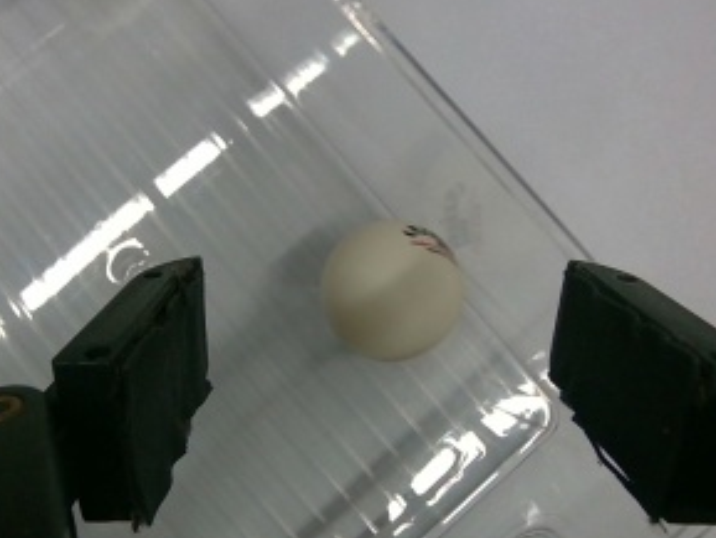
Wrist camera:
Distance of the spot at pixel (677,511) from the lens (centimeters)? It's about 7.5 centimeters away.
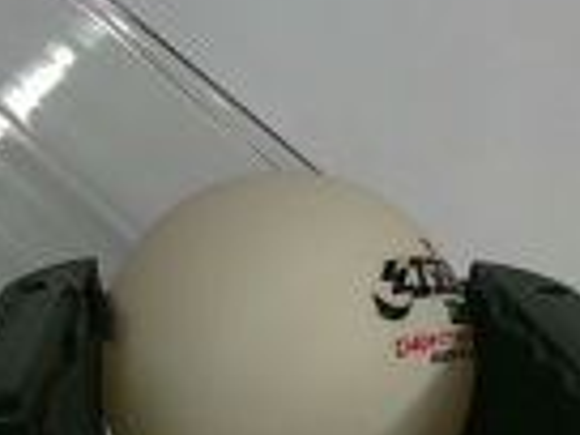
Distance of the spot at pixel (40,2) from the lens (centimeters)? It's about 20.6 centimeters away.
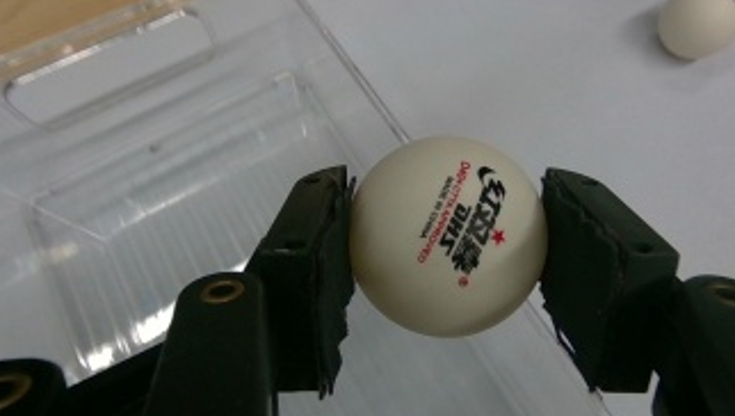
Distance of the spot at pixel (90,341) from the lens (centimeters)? It's about 22.9 centimeters away.
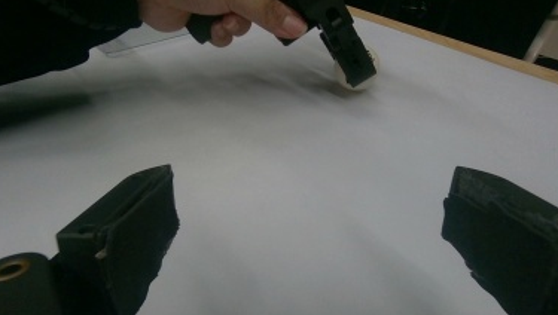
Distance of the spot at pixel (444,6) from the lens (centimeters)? It's about 137.0 centimeters away.
